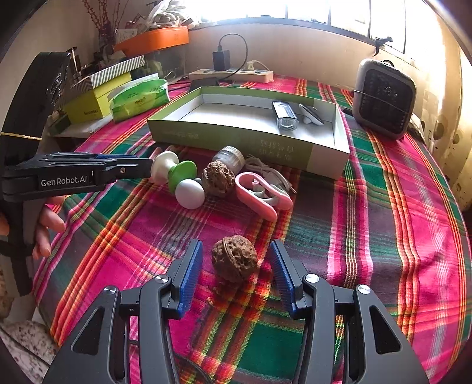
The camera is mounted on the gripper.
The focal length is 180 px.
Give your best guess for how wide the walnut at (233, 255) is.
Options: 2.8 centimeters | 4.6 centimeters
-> 2.8 centimeters
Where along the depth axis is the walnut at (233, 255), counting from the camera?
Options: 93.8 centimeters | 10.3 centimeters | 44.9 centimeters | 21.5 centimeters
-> 10.3 centimeters
